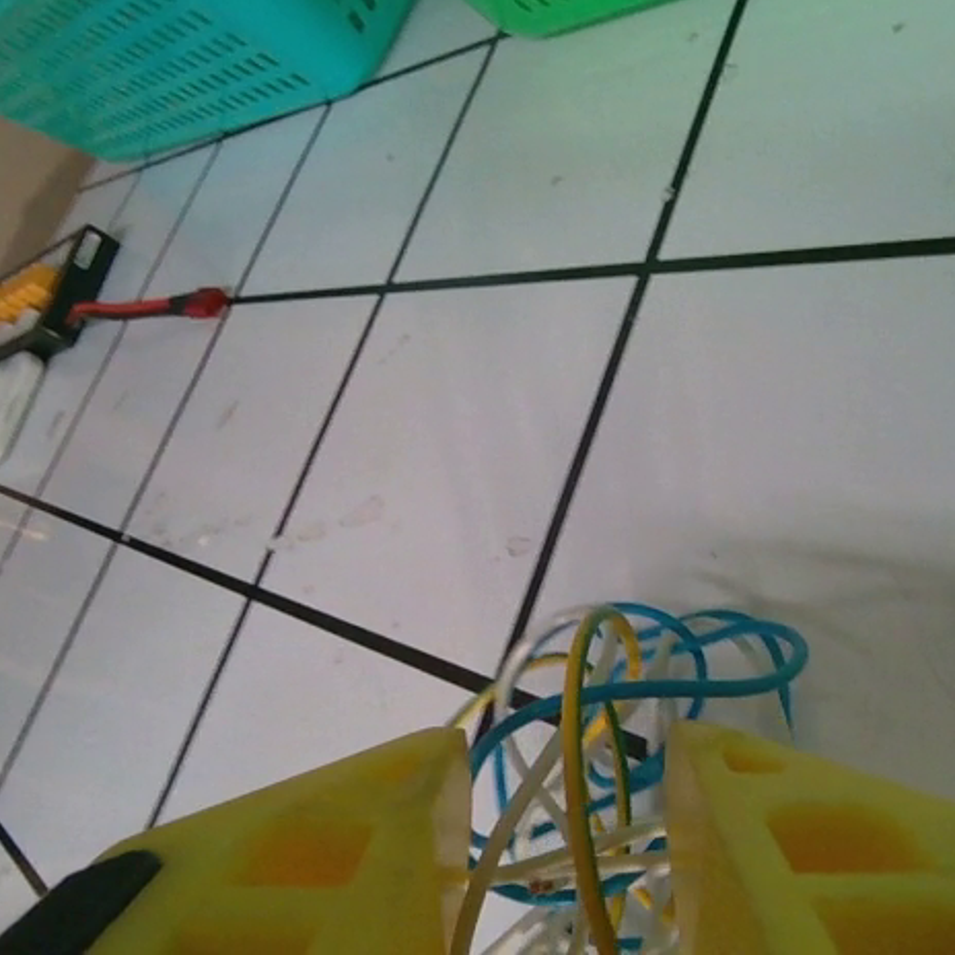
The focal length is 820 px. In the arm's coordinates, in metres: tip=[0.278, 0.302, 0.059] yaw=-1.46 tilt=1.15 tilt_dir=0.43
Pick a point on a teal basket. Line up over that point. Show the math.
Teal basket: pixel (124, 60)
Spot straight below the gripper: (745, 825)
Gap right in the picture ≈ -0.195 m
Gap up in the picture ≈ 0.308 m
Picture right, in the arm's axes = (cos(yaw), sin(yaw)) = (cos(-1.46), sin(-1.46)) = (0.111, -0.994)
Picture up, in the arm's axes = (-sin(yaw), cos(yaw)) = (0.994, 0.111)
Move = gap right × picture right + gap up × picture up = -0.195 × (0.111, -0.994) + 0.308 × (0.994, 0.111) = (0.285, 0.228) m
New position = tip + move = (0.278, 0.302) + (0.285, 0.228) = (0.563, 0.530) m
Distance to move = √(0.285² + 0.228²) = 0.365 m
Lined up before the move (within 0.02 m)? 0.365 ≥ 0.02, so no
